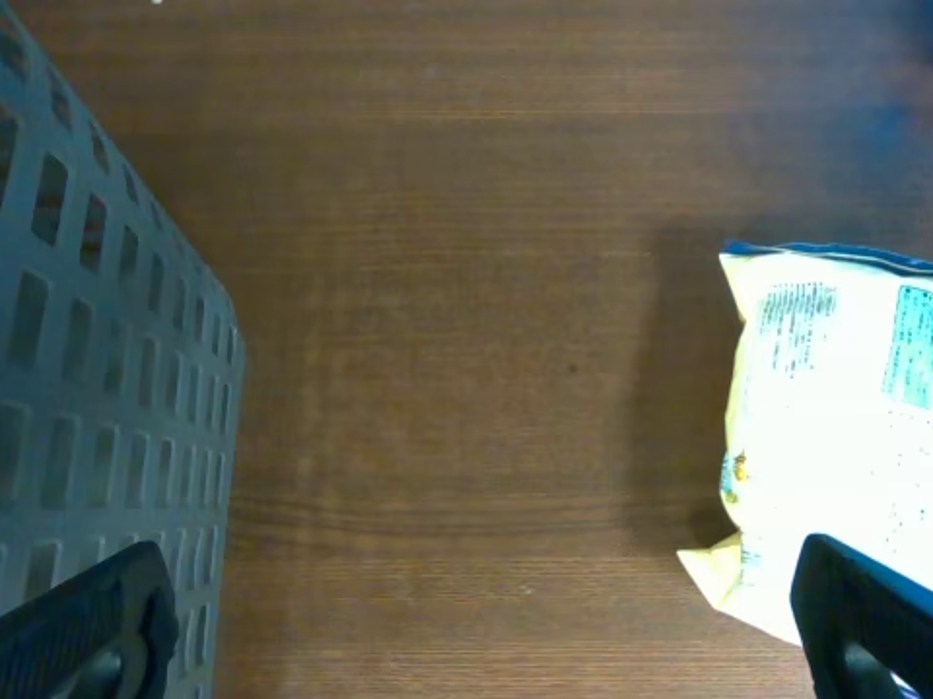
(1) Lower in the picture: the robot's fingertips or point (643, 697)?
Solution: point (643, 697)
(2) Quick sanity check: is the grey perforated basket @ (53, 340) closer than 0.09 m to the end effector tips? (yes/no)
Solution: no
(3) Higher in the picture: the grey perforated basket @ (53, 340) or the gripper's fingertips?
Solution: the grey perforated basket @ (53, 340)
